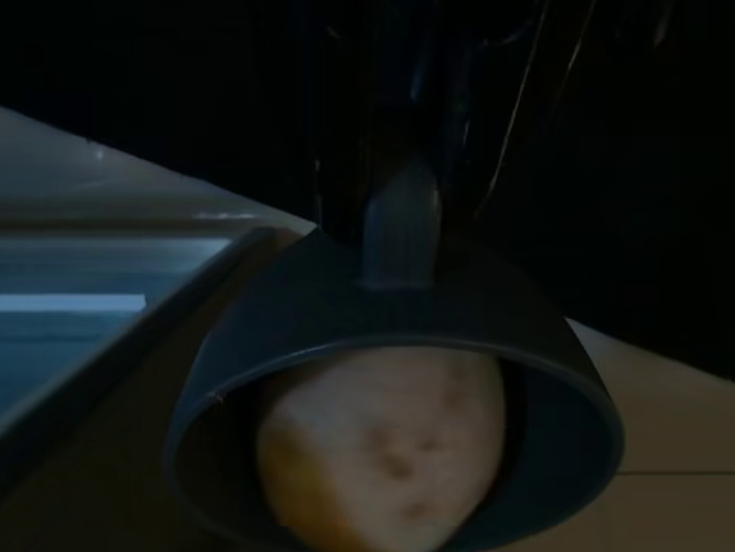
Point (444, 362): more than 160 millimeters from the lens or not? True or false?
false
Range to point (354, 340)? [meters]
0.08
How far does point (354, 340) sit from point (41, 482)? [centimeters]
19
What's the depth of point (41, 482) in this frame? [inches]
8
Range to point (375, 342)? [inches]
3
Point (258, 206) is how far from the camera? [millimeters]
673
